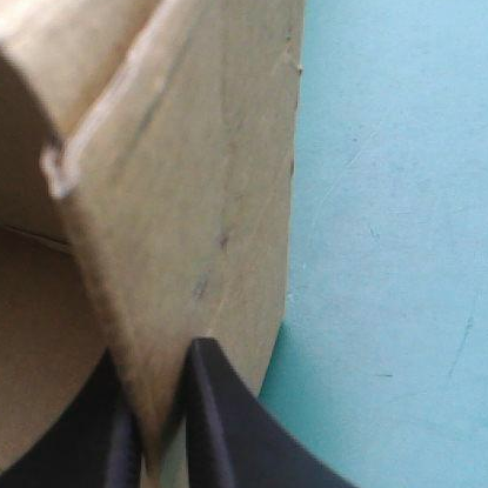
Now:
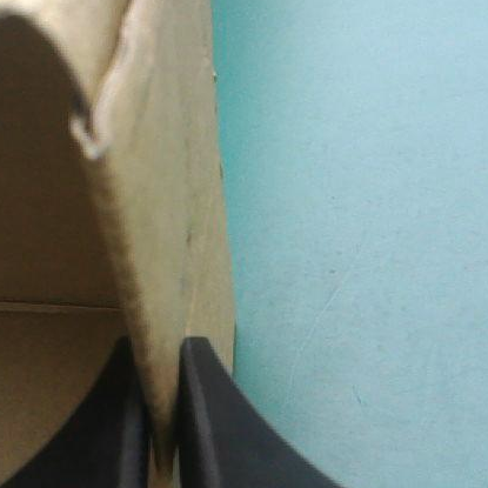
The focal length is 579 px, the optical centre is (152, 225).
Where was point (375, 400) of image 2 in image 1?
[389, 233]
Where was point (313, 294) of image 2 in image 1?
[339, 158]
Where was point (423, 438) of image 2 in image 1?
[429, 258]
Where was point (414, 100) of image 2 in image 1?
[437, 5]
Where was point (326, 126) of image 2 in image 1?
[356, 29]
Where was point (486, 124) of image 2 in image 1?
out of view
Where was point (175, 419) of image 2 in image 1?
on the gripper
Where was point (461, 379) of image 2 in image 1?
[465, 215]
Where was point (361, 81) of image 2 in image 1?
out of view
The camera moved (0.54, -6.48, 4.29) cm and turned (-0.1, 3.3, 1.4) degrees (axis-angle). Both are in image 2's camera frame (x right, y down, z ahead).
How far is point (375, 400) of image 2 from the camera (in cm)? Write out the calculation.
Match in image 1: (389, 233)
Lens distortion: small
Without the rotation = (389, 233) rotated by (0.1, -3.3, -1.4) degrees = (351, 227)
Parallax in y = 227 − 400 = -173 px
Pixels from centre = 227 − 225 = 2 px
Depth = (focal length × move down − pixels from centre × move ahead) / parallax = (579 × (-6.48) − 2 × 4.29) / (-173) = (-3751.92 − 8.58) / (-173) = -3760.5 / (-173) = 21.7 cm
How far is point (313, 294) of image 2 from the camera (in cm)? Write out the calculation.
Match in image 1: (339, 158)
Lens distortion: small
Without the rotation = (339, 158) rotated by (0.1, -3.3, -1.4) degrees = (301, 154)
Parallax in y = 154 − 294 = -140 px
Pixels from centre = 154 − 225 = -71 px
Depth = (focal length × move down − pixels from centre × move ahead) / parallax = (579 × (-6.48) − (-71) × 4.29) / (-140) = (-3751.92 − (-304.59)) / (-140) = -3447.33 / (-140) = 24.6 cm
